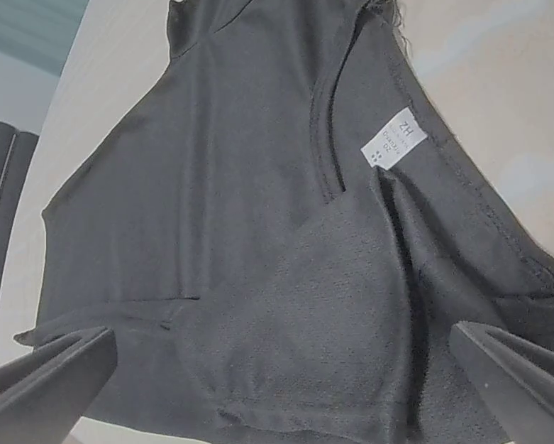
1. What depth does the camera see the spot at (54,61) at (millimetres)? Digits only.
2085
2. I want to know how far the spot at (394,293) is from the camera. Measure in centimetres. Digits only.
15.6
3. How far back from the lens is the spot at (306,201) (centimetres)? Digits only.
20.4
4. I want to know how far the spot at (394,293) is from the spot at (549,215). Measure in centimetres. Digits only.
7.1
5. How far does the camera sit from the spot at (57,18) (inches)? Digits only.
68.3
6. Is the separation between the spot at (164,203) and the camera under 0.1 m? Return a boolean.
False
